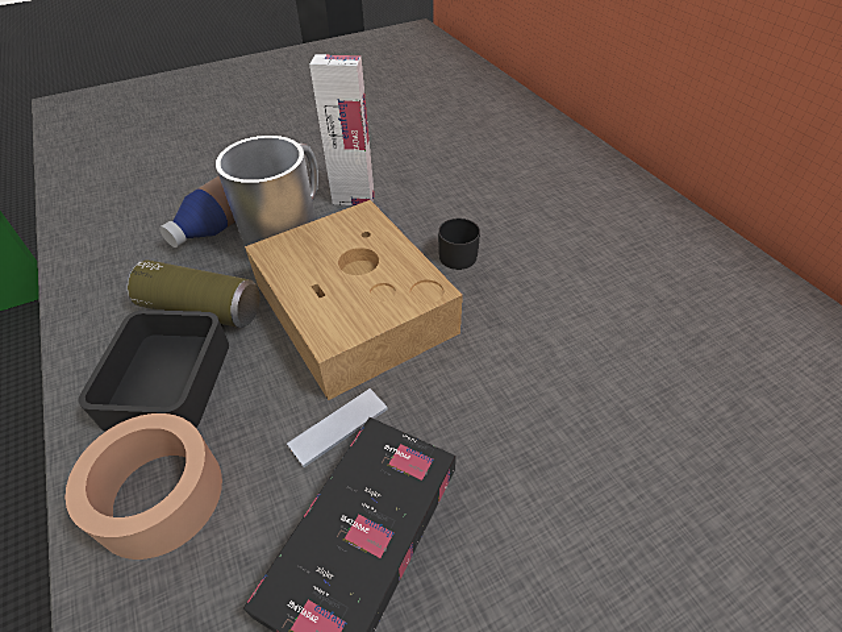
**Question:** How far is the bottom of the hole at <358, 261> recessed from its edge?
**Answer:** 0.02 m.

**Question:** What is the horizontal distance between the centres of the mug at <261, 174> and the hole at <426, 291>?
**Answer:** 0.23 m.

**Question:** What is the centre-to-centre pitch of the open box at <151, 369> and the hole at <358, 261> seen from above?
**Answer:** 0.22 m.

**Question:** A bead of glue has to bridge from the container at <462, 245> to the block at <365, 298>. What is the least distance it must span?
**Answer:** 0.04 m.

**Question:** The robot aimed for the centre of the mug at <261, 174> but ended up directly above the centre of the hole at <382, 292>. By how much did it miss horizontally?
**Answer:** 0.20 m.

